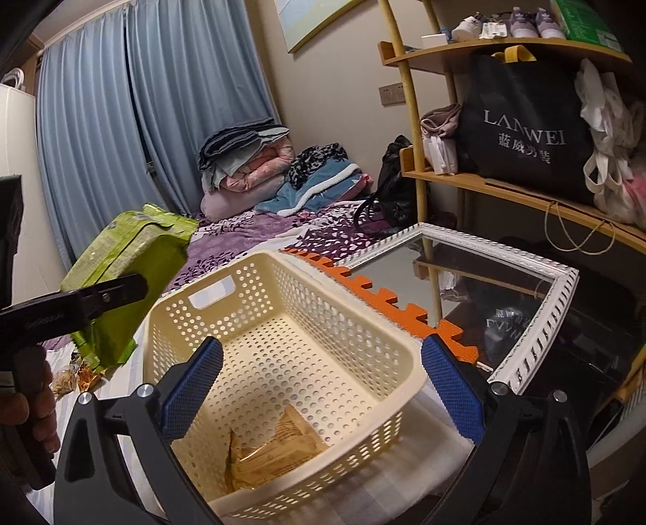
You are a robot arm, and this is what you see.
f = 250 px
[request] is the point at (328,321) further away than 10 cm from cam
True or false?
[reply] true
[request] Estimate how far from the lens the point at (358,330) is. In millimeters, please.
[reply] 192 mm
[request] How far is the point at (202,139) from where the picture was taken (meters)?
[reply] 1.468 m
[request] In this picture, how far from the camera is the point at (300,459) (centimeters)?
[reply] 15.1 cm
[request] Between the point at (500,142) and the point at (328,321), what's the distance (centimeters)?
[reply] 46.4 cm
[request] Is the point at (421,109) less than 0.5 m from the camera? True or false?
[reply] false
